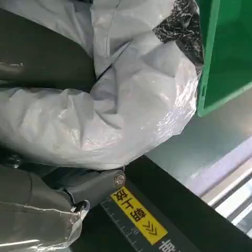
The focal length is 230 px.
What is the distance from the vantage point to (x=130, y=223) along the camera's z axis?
0.817 feet

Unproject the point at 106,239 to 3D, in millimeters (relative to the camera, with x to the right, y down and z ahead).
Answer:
(-21, 119, 236)

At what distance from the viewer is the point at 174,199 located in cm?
27.0

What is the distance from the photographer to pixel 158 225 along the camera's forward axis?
24.6cm

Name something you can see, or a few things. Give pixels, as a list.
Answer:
- parcel (108, 120)

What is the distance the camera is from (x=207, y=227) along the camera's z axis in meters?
0.241

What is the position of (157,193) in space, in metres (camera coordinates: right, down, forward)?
(0.037, 0.082, 0.279)

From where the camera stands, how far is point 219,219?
24.8 centimetres

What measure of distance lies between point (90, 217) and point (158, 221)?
0.077 metres

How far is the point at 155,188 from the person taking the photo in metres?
0.285

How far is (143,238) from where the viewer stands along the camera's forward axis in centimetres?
23.5

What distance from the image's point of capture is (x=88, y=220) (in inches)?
10.00
